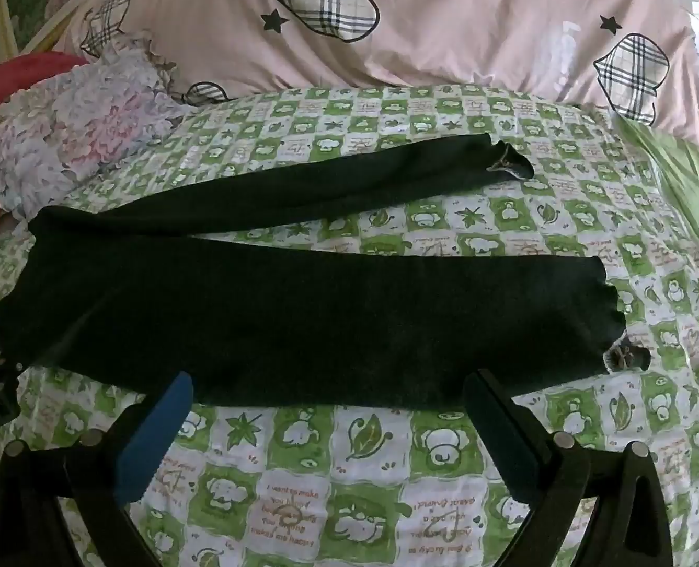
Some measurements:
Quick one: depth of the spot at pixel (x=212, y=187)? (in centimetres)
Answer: roughly 32.6 centimetres
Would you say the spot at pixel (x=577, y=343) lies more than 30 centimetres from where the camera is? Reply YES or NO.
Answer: NO
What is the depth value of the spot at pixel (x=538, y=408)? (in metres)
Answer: roughly 0.153 metres
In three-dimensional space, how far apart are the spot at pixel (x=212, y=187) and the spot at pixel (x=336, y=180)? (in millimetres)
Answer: roughly 140 millimetres
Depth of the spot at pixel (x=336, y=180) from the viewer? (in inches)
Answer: roughly 12.6 inches
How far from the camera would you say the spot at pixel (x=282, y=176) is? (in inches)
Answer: roughly 12.8 inches
